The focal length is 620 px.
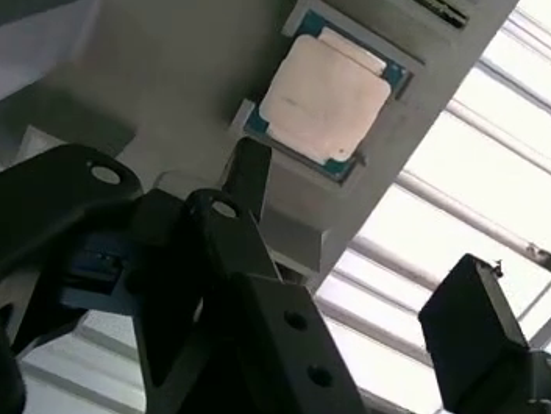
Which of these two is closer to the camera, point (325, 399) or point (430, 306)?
point (325, 399)

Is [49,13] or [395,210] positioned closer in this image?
[49,13]

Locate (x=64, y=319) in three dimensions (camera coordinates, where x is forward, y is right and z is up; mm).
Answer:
(99, -33, -18)

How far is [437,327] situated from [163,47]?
0.17m

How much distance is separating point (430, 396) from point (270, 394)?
28.5 centimetres

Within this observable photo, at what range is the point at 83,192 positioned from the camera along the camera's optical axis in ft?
0.33

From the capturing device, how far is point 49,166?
103 mm

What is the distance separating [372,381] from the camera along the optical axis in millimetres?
331

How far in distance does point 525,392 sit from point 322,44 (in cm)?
16.9

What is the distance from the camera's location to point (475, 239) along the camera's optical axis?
0.958 feet

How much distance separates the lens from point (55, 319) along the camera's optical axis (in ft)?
0.32

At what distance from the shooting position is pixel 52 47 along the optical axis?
232mm

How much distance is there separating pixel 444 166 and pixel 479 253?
0.05 metres

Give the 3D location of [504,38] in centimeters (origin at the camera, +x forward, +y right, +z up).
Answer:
(25.4, 9.5, 6.9)

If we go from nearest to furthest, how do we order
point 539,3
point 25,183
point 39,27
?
point 25,183
point 39,27
point 539,3

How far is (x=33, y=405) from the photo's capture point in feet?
1.16

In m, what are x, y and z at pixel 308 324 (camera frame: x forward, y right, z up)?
(0.085, 0.005, -0.016)

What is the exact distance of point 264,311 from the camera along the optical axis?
0.08 m

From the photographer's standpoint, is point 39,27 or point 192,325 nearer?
point 192,325

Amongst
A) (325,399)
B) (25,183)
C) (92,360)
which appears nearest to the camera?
(325,399)

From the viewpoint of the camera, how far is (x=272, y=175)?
0.916 feet

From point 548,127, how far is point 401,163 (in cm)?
6.7
